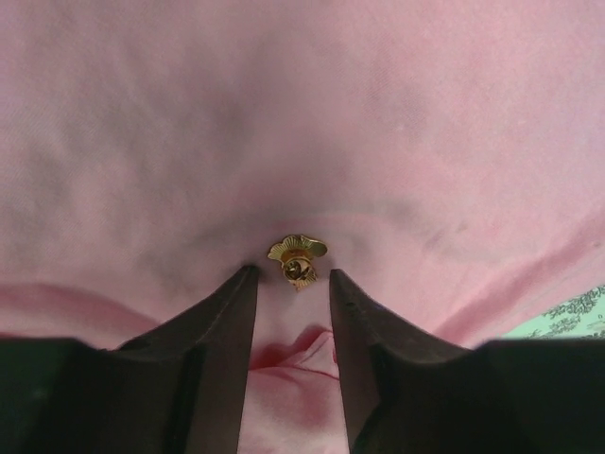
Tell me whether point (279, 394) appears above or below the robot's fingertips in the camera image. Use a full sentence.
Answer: Point (279, 394) appears below the robot's fingertips in the camera image.
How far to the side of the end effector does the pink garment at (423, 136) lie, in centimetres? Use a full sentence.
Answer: Measured left/right from the fingertips, the pink garment at (423, 136) sits 4.1 cm right.
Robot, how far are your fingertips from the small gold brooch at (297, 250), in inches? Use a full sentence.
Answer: From the fingertips, the distance to the small gold brooch at (297, 250) comes to 0.6 in.
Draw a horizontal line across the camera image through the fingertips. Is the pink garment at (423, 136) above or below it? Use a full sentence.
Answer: The pink garment at (423, 136) appears above the fingertips in the camera image.
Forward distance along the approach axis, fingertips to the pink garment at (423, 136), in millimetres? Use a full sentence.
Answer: The pink garment at (423, 136) lies ahead of the gripper tips, along the gripper axis, by 15 mm.
